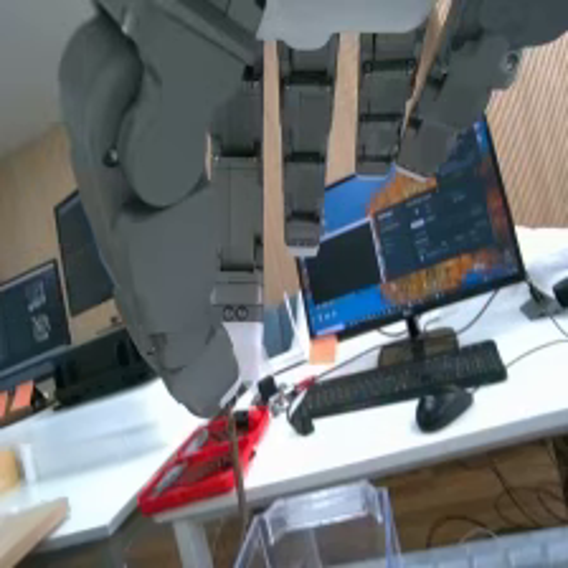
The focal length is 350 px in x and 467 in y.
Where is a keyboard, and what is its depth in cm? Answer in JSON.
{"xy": [480, 363], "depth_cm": 67.7}
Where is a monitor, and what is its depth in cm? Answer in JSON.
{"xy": [399, 244], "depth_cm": 90.8}
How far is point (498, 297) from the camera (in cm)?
104.3
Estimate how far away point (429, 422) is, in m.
0.557
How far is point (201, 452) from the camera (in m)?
0.745
